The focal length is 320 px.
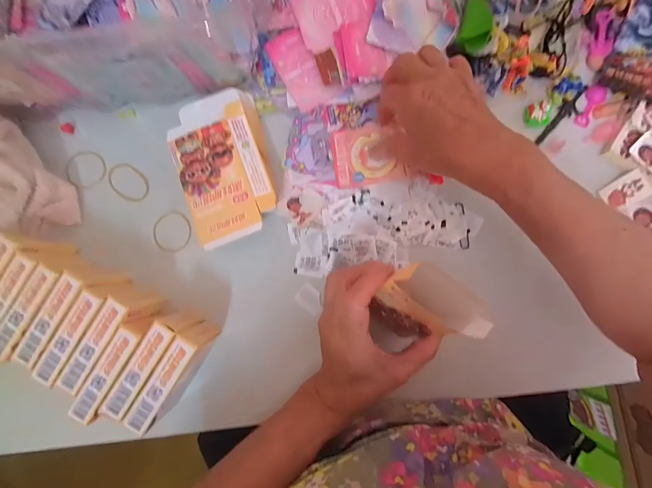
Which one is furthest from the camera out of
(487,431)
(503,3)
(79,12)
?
(503,3)

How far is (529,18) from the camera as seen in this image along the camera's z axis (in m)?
0.330

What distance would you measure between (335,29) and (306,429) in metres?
0.394

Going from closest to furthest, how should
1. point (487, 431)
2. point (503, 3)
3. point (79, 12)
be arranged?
1. point (487, 431)
2. point (79, 12)
3. point (503, 3)

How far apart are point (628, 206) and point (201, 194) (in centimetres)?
43.3

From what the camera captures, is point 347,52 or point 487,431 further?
point 347,52

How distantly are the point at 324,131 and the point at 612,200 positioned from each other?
1.013 ft

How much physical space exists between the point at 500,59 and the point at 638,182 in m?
0.186

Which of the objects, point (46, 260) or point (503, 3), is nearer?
point (46, 260)

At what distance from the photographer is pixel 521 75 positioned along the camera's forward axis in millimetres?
330

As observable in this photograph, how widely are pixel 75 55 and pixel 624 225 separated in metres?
0.461

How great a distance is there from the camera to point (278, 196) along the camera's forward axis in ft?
1.106

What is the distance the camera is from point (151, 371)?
266 millimetres

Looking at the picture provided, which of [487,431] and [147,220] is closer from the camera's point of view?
[487,431]

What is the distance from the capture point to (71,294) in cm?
27.3

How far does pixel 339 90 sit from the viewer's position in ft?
1.115

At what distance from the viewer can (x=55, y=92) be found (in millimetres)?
322

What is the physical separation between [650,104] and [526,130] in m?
0.120

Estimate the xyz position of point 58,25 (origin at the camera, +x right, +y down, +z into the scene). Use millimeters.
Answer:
(-242, -198, 292)

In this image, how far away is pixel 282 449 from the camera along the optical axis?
269 millimetres

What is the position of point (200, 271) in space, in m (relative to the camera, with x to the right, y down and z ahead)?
(-0.133, 0.029, 0.336)

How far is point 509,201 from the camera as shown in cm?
24.3

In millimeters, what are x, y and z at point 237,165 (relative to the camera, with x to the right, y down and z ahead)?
(-87, -77, 311)
